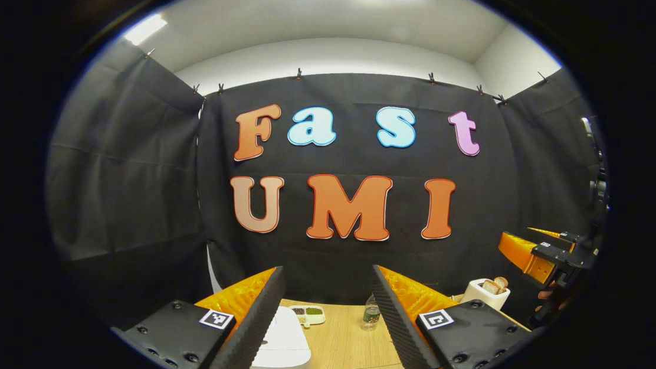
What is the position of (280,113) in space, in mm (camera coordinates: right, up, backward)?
(-247, 427, -905)

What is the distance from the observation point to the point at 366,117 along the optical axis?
2.627 ft

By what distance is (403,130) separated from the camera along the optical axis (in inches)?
29.71

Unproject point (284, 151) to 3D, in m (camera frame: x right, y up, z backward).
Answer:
(-0.207, 0.179, -0.865)

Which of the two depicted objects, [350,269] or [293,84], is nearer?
[350,269]

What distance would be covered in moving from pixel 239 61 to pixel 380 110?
3.962 feet

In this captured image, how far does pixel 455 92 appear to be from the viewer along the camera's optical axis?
732 mm

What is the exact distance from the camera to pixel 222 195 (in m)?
0.94

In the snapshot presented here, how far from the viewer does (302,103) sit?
0.89 m

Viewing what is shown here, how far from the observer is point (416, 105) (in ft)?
2.52

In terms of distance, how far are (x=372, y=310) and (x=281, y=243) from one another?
1.750 feet

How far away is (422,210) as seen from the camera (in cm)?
69.8

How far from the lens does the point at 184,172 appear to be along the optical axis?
815 mm

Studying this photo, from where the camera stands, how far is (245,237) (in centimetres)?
89.1

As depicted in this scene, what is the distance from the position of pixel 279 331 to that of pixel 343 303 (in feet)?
1.58

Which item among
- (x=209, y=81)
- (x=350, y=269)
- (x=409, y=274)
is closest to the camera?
(x=409, y=274)

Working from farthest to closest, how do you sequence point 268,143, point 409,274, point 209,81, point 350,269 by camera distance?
point 209,81, point 268,143, point 350,269, point 409,274

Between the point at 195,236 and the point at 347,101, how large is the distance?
1.13 meters

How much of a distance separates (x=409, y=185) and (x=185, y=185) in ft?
3.62

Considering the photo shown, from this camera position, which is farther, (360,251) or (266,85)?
(266,85)

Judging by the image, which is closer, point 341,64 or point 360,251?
point 360,251

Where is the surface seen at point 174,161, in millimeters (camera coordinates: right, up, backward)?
(-794, 146, -739)

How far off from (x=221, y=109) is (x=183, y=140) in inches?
12.96
